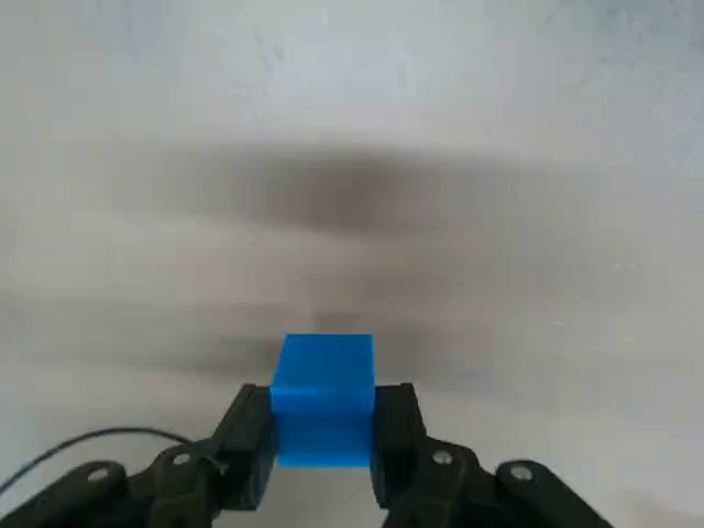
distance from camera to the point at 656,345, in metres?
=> It's roughly 0.211 m from the lens.
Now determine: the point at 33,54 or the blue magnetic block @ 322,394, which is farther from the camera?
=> the point at 33,54
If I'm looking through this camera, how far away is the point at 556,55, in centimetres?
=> I'd estimate 16.5 cm.
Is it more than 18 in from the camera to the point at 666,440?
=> No
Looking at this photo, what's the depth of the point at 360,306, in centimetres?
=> 20.2 cm.
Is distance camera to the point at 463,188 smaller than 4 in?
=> No
